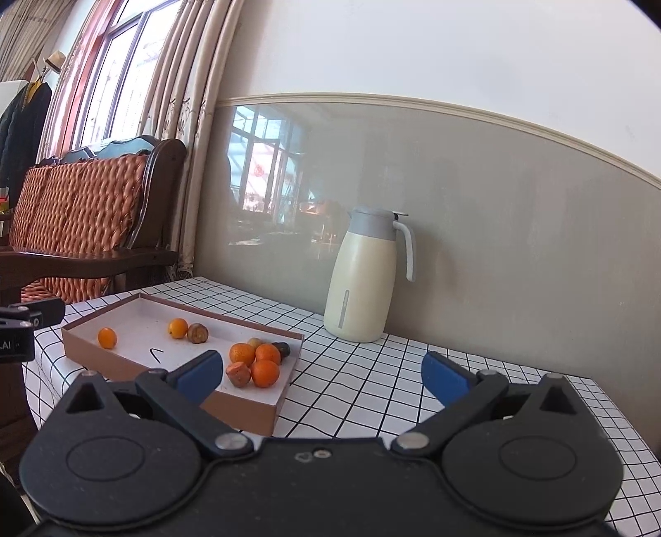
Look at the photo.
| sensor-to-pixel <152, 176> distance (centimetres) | 74.9 |
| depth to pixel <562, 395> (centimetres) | 6.6 |
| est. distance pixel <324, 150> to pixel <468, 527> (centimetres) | 81.0 |
